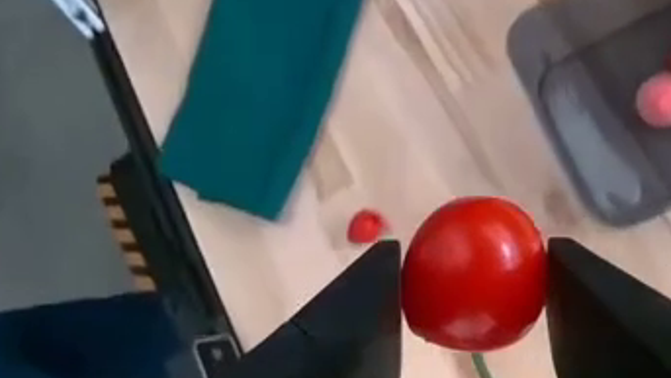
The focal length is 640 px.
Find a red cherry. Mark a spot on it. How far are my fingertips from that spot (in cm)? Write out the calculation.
Where the fingertips would meet: at (483, 267), depth ≈ 10.9 cm
Red cherry: at (472, 271), depth ≈ 9.7 cm
Ahead = object depth - fingertip depth = 9.7 - 10.9 = -1.2 cm
Right of the fingertips ≈ -0.3 cm
Down from the fingertips ≈ -0.1 cm
Distance = sqrt(ahead^2 + right^2 + down^2) = sqrt((-1.2)^2 + (-0.3)^2 + (-0.1)^2) = 1.2 cm
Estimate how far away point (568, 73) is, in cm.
44.5
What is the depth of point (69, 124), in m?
1.582
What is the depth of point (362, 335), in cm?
7.1
